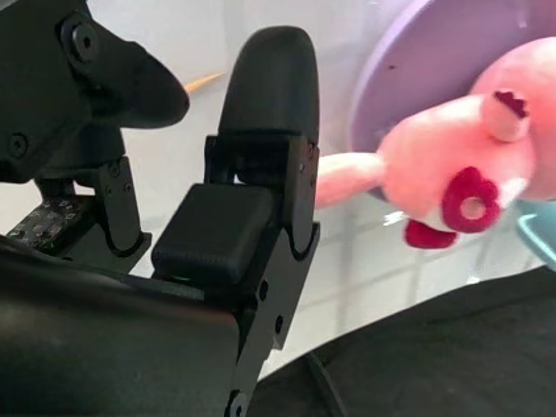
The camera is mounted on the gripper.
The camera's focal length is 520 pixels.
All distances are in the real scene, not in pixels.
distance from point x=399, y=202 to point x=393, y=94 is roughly 78mm
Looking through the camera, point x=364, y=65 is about 334mm away.
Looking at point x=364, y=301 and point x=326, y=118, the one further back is point x=364, y=301.
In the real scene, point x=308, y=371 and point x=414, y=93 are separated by 566mm, point to point.
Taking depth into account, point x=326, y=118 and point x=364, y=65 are 42mm apart.
